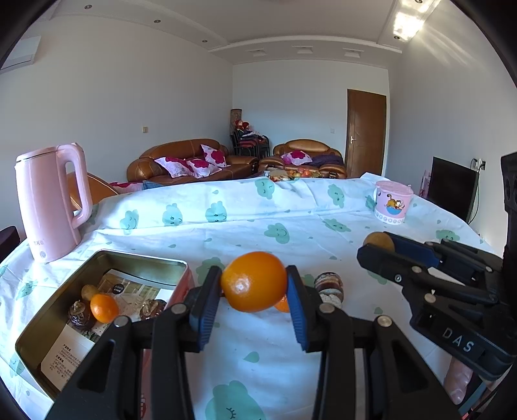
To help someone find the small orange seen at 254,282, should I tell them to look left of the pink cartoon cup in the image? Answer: yes
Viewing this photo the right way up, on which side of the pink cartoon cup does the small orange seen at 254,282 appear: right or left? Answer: left
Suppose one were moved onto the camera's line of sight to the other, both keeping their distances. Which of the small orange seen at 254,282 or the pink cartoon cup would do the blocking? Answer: the small orange
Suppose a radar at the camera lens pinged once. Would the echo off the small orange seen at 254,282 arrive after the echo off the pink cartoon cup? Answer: no
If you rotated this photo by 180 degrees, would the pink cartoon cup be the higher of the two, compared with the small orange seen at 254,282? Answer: no
